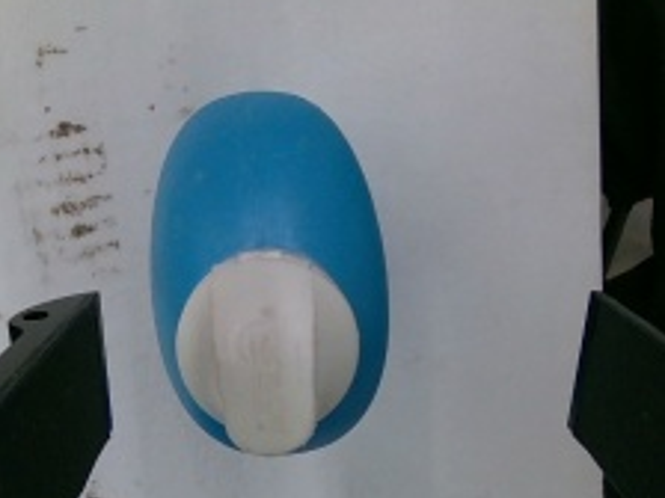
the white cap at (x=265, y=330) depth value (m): 0.108
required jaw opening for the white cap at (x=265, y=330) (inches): 1.3
